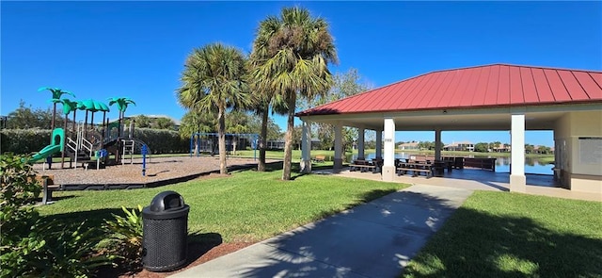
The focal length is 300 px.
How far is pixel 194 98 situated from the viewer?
47.9 feet

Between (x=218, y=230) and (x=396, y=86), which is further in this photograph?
(x=396, y=86)

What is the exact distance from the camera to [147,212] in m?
3.92

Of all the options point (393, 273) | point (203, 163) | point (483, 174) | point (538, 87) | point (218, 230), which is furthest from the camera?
point (203, 163)

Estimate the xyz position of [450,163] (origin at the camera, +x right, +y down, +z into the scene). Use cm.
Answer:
(903, 148, 1808)

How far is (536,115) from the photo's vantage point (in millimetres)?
11734

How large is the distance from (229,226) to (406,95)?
1144cm

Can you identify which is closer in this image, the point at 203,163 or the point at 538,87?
the point at 538,87

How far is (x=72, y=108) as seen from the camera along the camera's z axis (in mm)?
16266

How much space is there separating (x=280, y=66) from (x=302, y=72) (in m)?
0.92

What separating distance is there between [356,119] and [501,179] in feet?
24.6

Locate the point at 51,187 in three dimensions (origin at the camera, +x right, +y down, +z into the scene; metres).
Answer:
(-7.04, 1.35, 8.41)

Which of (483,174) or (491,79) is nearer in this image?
(491,79)

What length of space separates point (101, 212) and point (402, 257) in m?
6.75

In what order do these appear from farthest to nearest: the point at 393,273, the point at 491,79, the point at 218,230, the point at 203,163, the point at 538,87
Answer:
the point at 203,163 → the point at 491,79 → the point at 538,87 → the point at 218,230 → the point at 393,273

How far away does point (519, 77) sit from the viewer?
1302cm

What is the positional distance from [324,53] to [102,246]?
1001 cm

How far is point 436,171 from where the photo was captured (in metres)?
16.2

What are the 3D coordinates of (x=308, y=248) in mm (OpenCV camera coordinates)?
(129, 1761, 4816)

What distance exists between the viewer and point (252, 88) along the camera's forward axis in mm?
12406

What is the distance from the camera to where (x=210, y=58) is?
14422 millimetres

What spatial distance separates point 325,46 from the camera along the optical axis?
11.9 m

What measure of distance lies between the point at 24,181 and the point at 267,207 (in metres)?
4.95
